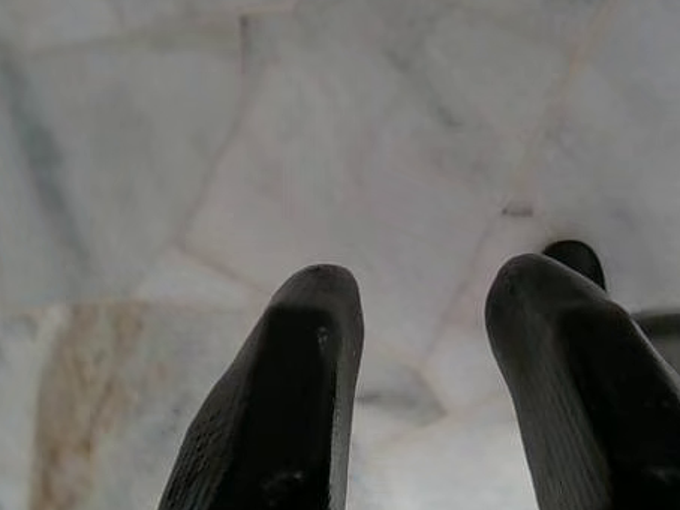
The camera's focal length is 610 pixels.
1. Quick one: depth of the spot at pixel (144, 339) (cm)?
approximately 75.7cm
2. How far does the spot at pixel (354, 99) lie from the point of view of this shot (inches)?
approximately 27.2in
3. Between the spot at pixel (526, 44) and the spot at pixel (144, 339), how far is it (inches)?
approximately 22.0in
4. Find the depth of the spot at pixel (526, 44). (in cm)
approximately 64.5cm
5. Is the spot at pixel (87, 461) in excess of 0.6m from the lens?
yes
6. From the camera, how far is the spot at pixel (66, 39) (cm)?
approximately 82.8cm
